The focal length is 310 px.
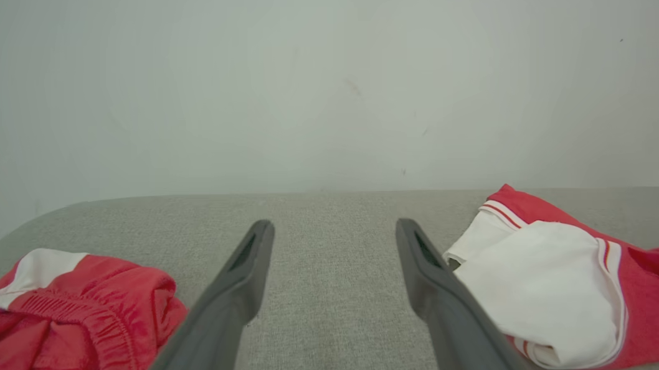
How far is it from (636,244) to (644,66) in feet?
1.872

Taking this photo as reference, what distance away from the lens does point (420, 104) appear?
591 mm

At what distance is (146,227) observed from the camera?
0.980ft

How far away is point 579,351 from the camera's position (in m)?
0.160

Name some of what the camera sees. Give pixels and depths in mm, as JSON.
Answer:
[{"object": "garment", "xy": [551, 284], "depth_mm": 203}]

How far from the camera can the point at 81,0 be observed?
0.436 meters

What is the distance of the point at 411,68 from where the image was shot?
55.6 centimetres

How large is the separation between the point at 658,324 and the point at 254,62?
55.1 cm

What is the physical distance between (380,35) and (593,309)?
1.566 feet

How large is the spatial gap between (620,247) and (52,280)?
39.0 cm

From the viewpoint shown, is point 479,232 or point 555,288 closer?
point 555,288

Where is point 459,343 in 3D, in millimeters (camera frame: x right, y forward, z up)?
(26, 63, -32)

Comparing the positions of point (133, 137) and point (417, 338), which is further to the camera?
point (133, 137)

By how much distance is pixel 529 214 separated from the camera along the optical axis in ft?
0.996

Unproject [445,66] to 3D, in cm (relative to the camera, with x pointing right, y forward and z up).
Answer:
(21.1, 56.2, 21.7)

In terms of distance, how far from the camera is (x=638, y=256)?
0.698 feet

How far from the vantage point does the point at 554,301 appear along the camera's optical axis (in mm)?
192
